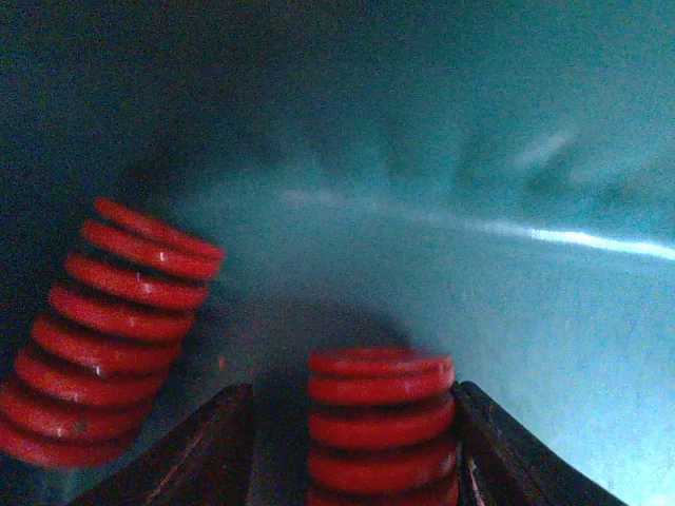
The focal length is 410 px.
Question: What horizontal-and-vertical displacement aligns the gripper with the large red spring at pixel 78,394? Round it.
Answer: 5 cm left, 1 cm up.

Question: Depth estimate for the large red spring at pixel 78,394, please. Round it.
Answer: 8 cm.

